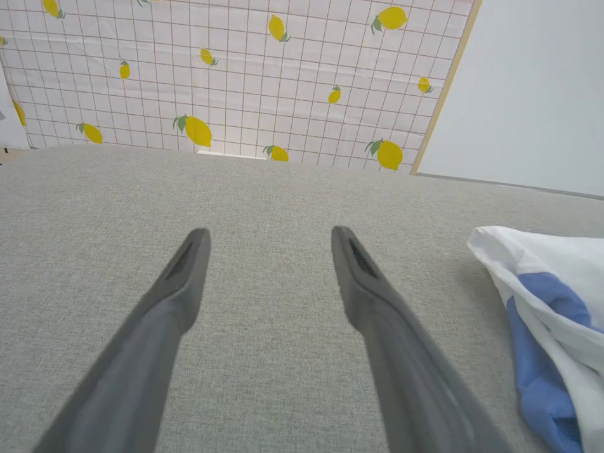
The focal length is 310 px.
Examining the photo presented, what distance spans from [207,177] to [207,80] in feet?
1.900

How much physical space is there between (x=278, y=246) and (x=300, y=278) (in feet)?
0.142

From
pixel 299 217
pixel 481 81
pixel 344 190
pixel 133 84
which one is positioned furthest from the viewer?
pixel 481 81

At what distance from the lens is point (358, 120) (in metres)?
0.933

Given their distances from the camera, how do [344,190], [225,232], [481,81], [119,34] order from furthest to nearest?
[481,81], [119,34], [344,190], [225,232]

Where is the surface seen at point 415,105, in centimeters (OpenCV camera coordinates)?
(31.9, -34.3, 91.9)

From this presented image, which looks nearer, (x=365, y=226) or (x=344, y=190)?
(x=365, y=226)

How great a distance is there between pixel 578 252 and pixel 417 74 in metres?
0.741

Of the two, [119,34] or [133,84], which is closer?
[119,34]

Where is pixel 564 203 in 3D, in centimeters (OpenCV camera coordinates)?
(38.8, -3.4, 50.3)

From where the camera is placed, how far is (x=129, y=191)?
0.343 m

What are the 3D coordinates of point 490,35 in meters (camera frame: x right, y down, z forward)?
(0.560, -0.573, 0.972)

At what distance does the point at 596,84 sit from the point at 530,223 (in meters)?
1.048

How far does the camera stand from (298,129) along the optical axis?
938 mm

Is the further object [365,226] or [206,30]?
[206,30]

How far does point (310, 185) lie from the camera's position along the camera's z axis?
409 millimetres

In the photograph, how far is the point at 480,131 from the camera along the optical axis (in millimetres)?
1153

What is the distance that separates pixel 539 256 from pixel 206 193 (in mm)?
319

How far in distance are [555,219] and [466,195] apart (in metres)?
0.110

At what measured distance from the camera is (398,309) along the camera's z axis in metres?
0.090

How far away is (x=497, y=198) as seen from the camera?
1.536 ft

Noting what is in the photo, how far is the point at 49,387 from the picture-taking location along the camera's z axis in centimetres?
17.0

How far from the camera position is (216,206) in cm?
34.1
